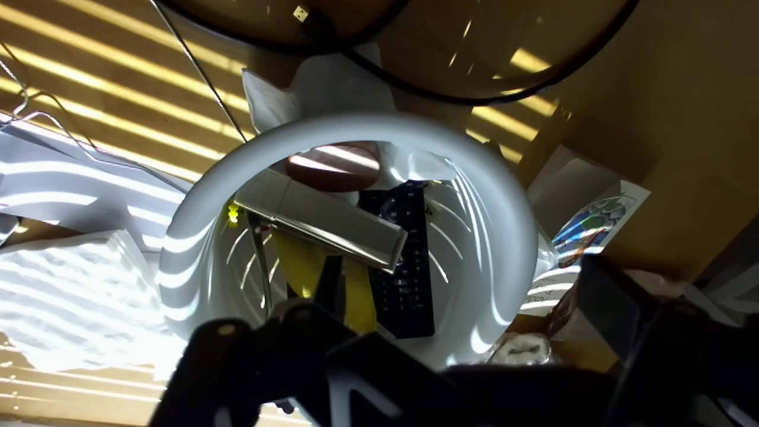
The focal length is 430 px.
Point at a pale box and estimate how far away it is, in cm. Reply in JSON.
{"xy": [326, 216], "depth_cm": 31.5}
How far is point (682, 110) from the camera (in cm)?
46.2
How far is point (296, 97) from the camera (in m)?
0.36
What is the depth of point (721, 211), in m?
0.55
